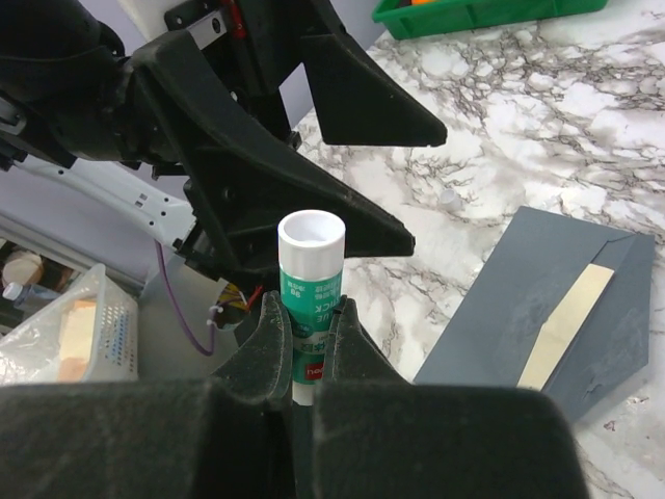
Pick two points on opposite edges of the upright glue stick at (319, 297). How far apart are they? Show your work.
Physical size ≈ 1.8 cm
Edges: (282, 297), (340, 297)
Size in the image = 340 − 282 = 58 px
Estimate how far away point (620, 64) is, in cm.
44.9
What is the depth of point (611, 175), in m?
0.396
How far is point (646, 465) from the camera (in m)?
0.285
